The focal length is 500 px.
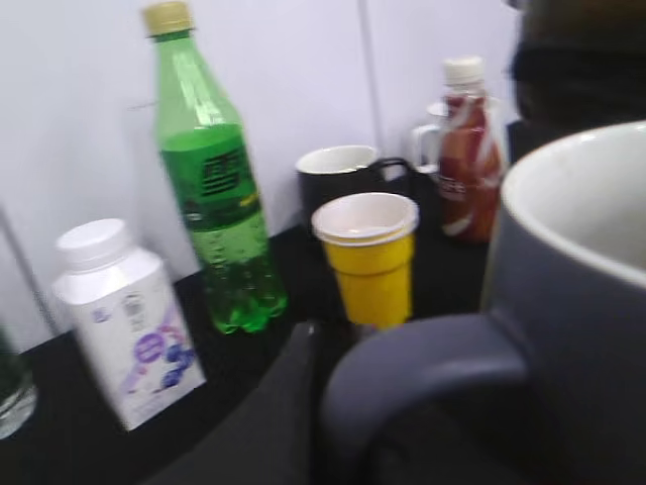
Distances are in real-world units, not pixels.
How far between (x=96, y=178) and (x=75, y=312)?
0.541 ft

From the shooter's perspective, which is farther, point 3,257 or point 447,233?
point 447,233

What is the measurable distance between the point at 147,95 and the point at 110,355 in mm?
230

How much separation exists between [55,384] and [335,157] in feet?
1.006

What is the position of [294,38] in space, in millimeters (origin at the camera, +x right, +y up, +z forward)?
(-29, 189, 504)

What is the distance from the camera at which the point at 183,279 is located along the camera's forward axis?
0.470 metres

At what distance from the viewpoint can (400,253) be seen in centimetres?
33.2

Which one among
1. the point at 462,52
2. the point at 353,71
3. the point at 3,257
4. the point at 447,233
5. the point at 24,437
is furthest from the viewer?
the point at 462,52

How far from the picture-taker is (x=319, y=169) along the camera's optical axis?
48.7cm

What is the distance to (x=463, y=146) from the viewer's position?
0.429 m

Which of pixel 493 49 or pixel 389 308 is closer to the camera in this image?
pixel 389 308

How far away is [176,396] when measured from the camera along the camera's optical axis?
1.035 ft

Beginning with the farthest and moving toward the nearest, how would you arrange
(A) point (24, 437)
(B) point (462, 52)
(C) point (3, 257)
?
(B) point (462, 52), (C) point (3, 257), (A) point (24, 437)

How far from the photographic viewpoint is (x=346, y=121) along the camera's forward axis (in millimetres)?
572

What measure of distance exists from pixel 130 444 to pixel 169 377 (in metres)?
0.041

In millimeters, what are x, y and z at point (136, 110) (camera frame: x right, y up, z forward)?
(-156, 96, 417)

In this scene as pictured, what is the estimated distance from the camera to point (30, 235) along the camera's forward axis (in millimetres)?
386

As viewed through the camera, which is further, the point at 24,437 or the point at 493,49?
the point at 493,49

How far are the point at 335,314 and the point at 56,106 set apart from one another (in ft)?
0.866

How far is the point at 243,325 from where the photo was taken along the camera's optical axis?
373mm

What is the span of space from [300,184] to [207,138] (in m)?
0.163

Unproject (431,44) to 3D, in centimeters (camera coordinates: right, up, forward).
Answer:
(13.8, 23.0, 63.6)

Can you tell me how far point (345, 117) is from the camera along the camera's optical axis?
1.870 ft
